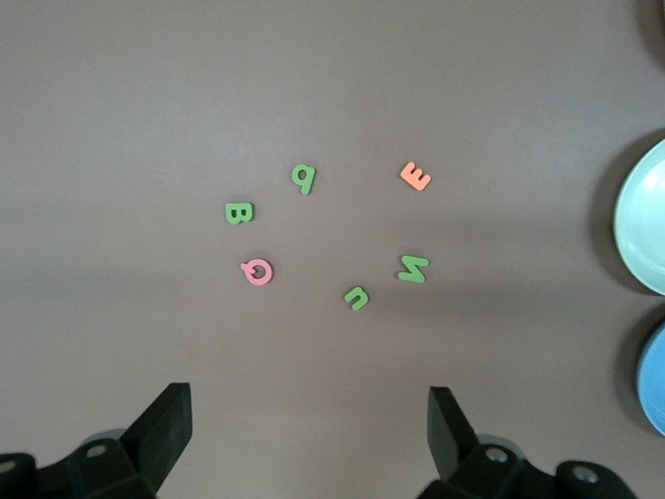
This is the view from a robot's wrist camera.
**Depth of the green letter @ 239,212 from the viewer? Answer in centimeters.**
around 47.6 centimeters

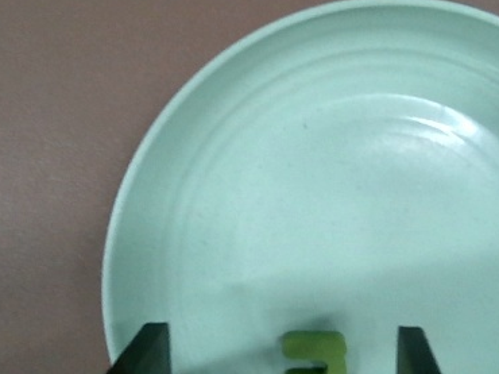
**Depth of the green plate @ 385,164 from the viewer? Answer in centimeters.**
around 20.0 centimeters

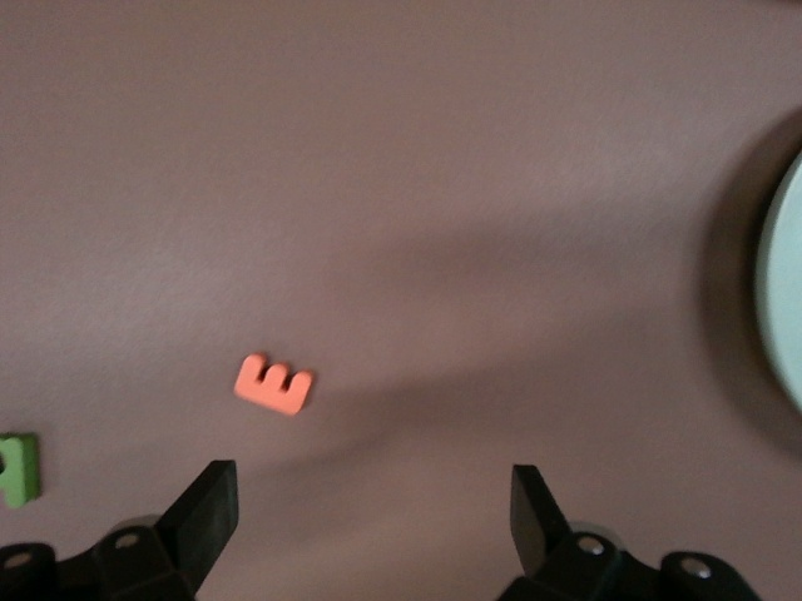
**Depth of the blue plate @ 778,278 from the viewer? Answer in centimeters.**
around 23.2 centimeters

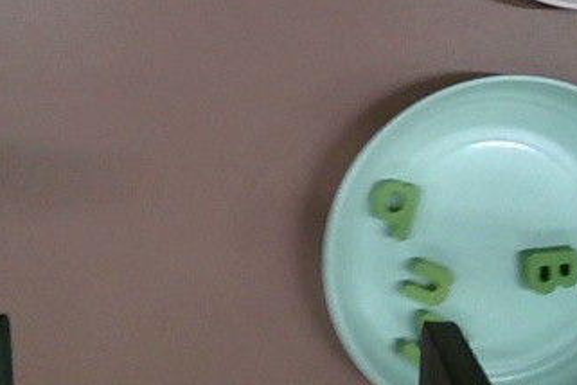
**Depth of the mint green plate @ 520,164 from the viewer? Answer in centimeters.**
around 39.2 centimeters

